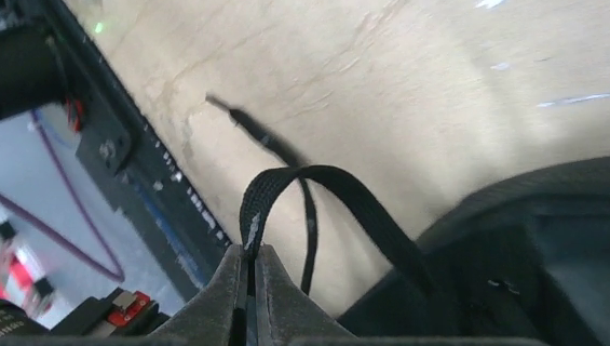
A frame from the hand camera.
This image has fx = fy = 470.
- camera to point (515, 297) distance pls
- 15.8 centimetres
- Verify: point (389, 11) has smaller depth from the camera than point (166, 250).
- yes
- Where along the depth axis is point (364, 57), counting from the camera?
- 20.5 centimetres
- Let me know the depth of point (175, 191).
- 34.3 centimetres
